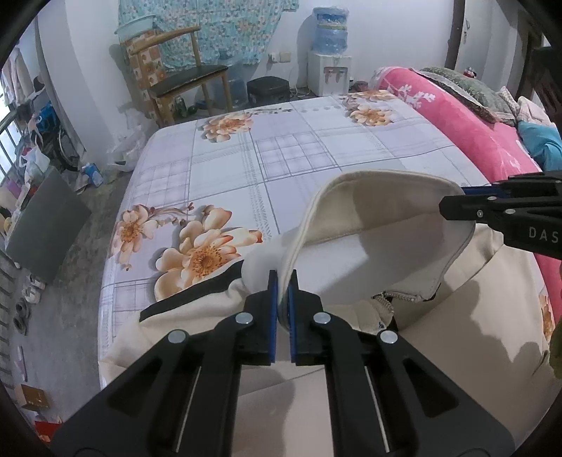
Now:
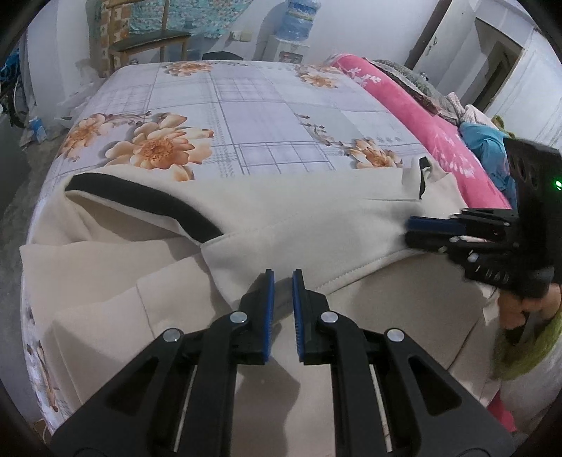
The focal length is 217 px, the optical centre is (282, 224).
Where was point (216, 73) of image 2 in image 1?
[257, 132]
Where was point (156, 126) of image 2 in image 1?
[200, 226]
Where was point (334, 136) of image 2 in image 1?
hidden
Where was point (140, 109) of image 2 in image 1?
[182, 199]
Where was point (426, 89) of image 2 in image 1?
[481, 97]
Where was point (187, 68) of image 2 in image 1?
[225, 126]
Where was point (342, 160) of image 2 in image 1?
hidden
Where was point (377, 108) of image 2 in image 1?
[438, 141]
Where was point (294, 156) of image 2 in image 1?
hidden
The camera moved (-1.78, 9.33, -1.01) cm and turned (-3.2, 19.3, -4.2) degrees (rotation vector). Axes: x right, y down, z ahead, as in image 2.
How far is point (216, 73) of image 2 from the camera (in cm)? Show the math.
Match in image 1: (257, 132)
Lens distortion: too large to triangulate
Depth by eye ≈ 30.5 cm
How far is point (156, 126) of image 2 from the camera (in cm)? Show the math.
Match in image 1: (200, 226)
Lens distortion: too large to triangulate
Depth by eye ≈ 19.6 cm
